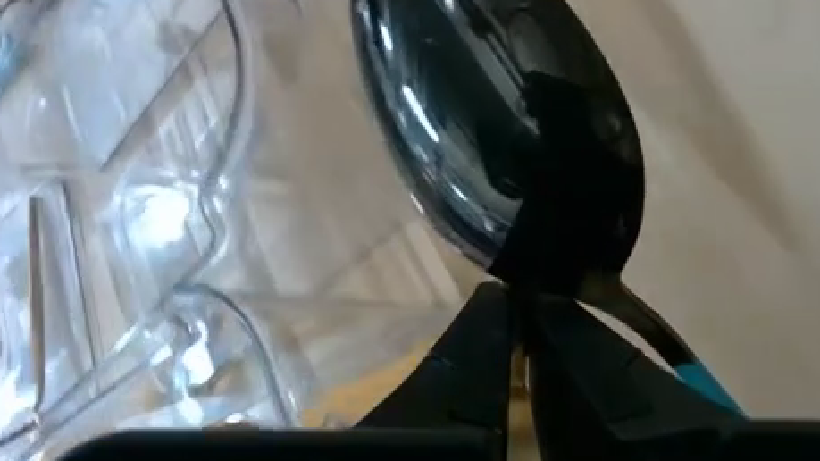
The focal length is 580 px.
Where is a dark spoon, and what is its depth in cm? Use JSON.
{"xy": [501, 108], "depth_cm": 9.4}
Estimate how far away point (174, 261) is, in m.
0.332
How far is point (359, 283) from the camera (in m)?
0.257
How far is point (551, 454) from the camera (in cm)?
8.1
